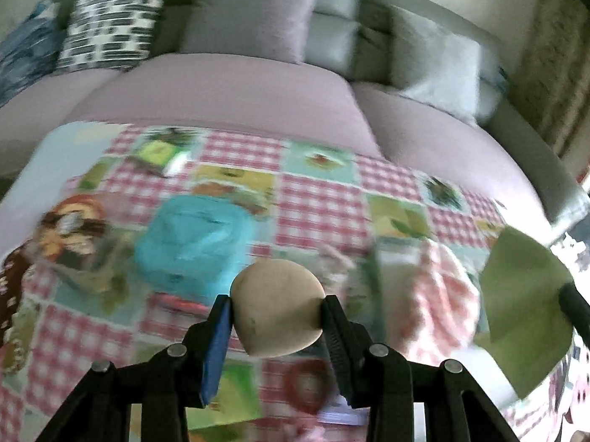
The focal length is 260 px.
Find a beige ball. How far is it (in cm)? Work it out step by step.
Position in the image: (276, 296)
Edge pixels: (272, 258), (286, 354)
Size in pixels = sqrt((286 - 272)**2 + (354 - 258)**2) = 97 px
True size ~ 4.8 cm
Distance from the camera = focal length * true size / size in pixels = 260 * 4.8 / 97 = 12.9 cm
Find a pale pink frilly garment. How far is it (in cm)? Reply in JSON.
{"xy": [438, 325], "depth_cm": 22.0}
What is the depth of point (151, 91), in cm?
50.5
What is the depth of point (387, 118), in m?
0.60
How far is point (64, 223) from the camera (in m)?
0.20
